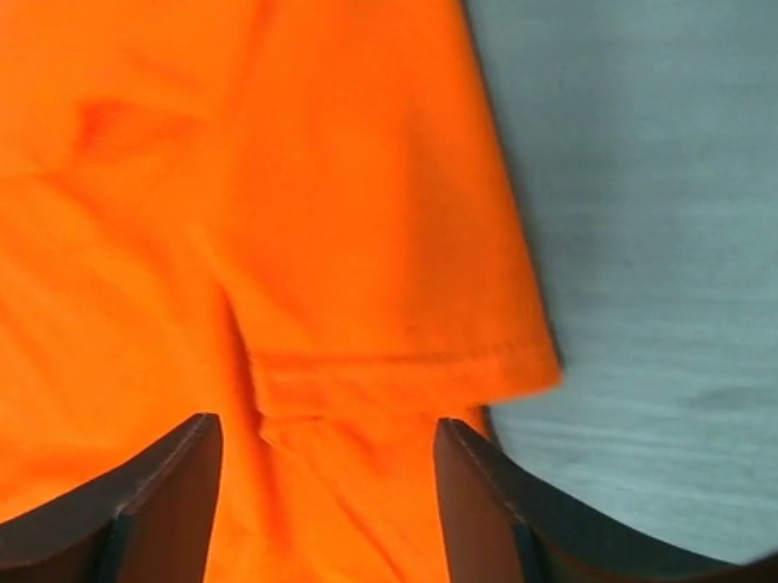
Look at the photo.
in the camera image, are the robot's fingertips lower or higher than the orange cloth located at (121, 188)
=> lower
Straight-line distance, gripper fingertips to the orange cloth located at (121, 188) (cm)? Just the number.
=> 15.3
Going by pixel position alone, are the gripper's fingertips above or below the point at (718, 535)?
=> above
